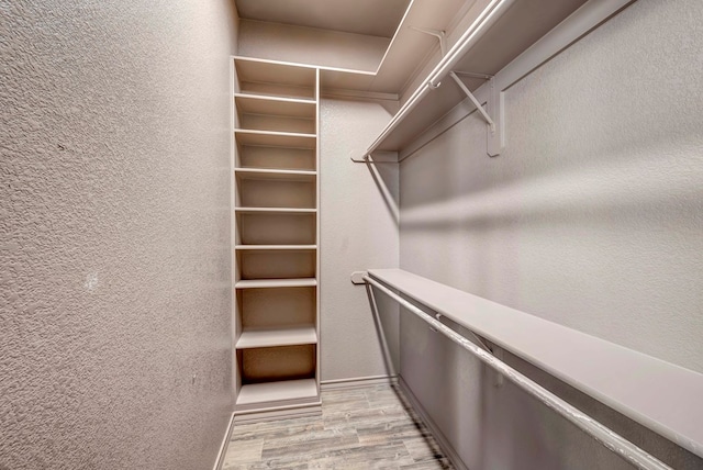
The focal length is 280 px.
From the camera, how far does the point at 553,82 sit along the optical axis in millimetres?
855

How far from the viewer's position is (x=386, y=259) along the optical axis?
2.20 m

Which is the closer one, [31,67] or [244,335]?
[31,67]

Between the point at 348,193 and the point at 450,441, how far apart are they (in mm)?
1630

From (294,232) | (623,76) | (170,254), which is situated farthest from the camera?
(294,232)

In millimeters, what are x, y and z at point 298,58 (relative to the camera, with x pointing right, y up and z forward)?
(-387, 1279, 2039)

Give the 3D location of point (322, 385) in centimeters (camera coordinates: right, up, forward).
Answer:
(-22, -113, 209)

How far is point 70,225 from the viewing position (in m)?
0.49

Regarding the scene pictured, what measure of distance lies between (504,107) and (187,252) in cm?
130

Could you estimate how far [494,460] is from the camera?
1.12 meters

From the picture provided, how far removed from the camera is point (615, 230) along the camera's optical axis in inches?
26.9

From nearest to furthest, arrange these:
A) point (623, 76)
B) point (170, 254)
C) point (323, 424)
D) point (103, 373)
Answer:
point (103, 373), point (623, 76), point (170, 254), point (323, 424)

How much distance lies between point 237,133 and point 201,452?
5.44 ft

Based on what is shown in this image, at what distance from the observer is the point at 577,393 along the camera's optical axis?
779 millimetres

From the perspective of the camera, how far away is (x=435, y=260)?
5.16ft

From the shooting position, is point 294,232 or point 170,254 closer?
point 170,254

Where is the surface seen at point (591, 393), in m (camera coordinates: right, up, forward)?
(0.41, -0.27, 0.48)

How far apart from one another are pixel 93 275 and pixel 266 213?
1.50m

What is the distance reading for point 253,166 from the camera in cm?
202

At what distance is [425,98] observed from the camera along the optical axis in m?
1.18

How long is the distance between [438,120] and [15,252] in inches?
62.2

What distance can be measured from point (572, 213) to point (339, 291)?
63.0 inches
